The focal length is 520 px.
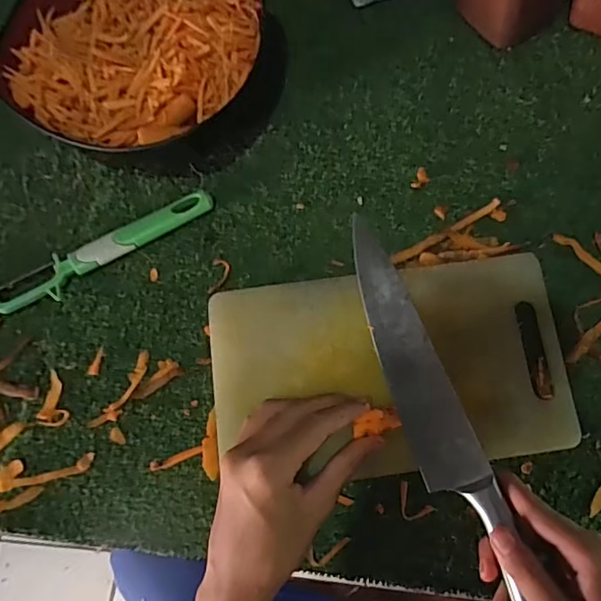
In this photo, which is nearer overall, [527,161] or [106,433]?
[106,433]

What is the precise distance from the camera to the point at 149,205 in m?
0.463

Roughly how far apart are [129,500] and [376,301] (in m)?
0.211

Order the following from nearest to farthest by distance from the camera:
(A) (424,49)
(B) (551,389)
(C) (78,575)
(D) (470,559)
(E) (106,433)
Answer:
(D) (470,559) → (B) (551,389) → (E) (106,433) → (A) (424,49) → (C) (78,575)

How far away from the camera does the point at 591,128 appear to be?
43.0 centimetres

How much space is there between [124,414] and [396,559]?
0.692 feet

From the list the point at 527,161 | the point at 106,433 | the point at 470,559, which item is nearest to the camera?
the point at 470,559

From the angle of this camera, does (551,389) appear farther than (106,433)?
No

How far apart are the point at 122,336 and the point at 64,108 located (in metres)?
0.166

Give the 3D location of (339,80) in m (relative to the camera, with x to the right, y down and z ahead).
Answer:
(0.039, -0.177, 0.480)

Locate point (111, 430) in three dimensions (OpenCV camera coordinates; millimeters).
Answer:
(-125, 93, 376)

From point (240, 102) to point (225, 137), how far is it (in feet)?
0.116

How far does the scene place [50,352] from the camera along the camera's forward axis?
41.2 cm

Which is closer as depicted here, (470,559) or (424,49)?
(470,559)

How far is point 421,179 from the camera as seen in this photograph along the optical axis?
0.428m

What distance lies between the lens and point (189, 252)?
43.6 centimetres

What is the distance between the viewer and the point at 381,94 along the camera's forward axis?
468mm

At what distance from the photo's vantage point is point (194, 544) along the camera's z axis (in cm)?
33.6

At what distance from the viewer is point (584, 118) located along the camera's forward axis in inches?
17.11

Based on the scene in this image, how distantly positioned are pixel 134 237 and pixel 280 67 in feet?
0.636

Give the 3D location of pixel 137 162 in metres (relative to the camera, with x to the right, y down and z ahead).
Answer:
(-0.122, -0.102, 0.476)

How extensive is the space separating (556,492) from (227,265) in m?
0.292

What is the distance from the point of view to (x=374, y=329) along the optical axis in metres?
0.350
